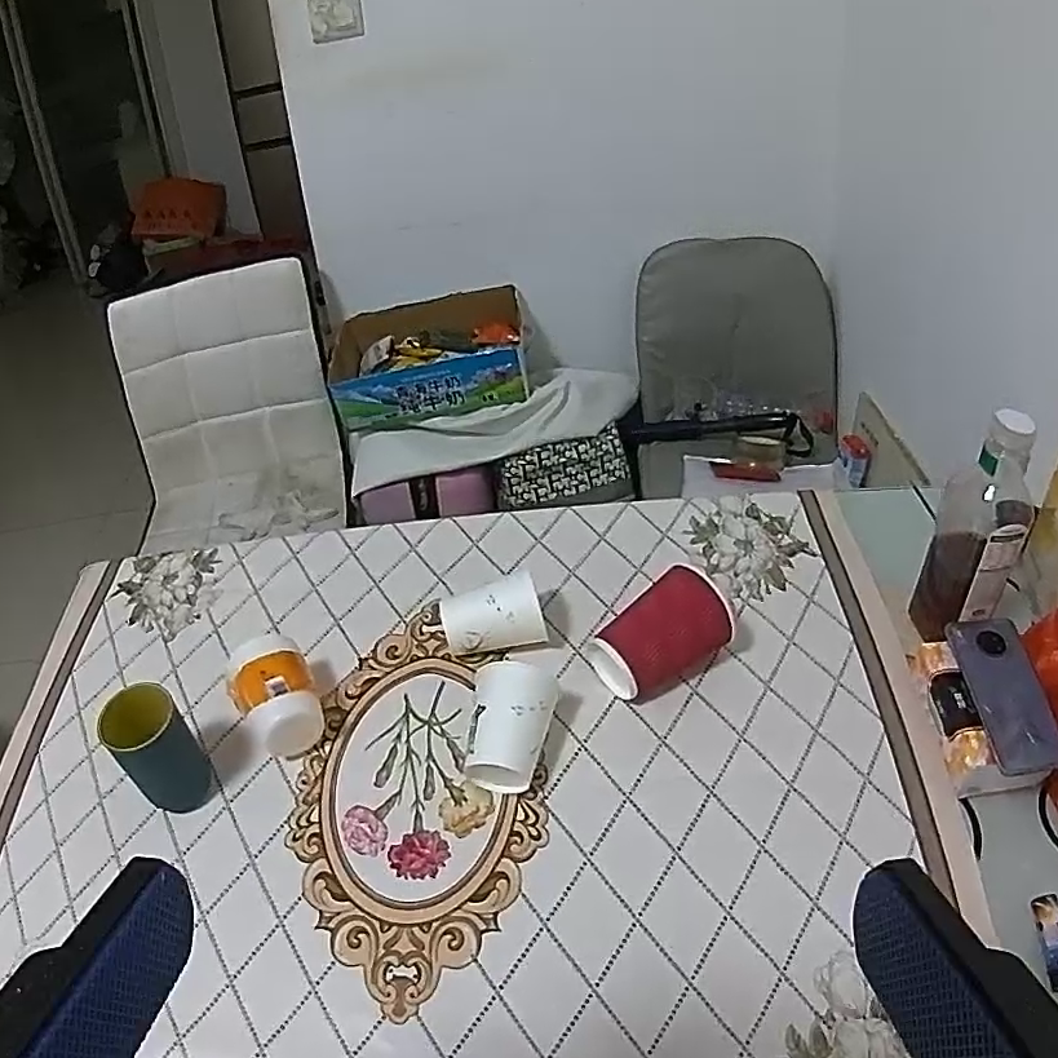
Prompt: What is the real-world size of the orange-and-white cup located at (273,694) at its longest?
A) 8.1 centimetres
B) 11.4 centimetres
C) 16.2 centimetres
Response: B)

Prompt: Can the hand, opened 20 centimetres, get around the orange-and-white cup located at (273,694)?
A) No
B) Yes
Response: B)

Prompt: Of the red paper cup located at (682,618) and the green cup located at (151,740), which lies nearer to the camera?
A) the red paper cup
B) the green cup
Response: B)

Prompt: Report the depth value at the orange-and-white cup located at (273,694).
A) 67.3 centimetres
B) 205.8 centimetres
C) 117.7 centimetres
Response: A)

